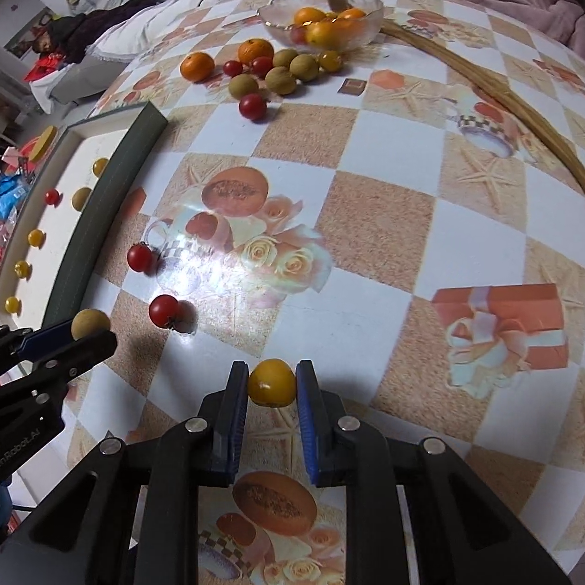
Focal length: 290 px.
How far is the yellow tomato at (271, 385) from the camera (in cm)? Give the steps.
Physical span: about 2.1 cm
Endpoints: (271, 358), (271, 408)
Span in the image = 408 - 358 = 50 px
Depth = focal length * physical span / span in the image = 290 * 2.1 / 50 = 12.2 cm
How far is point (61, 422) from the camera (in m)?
0.092
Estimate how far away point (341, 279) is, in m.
0.154
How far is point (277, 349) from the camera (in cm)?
15.7
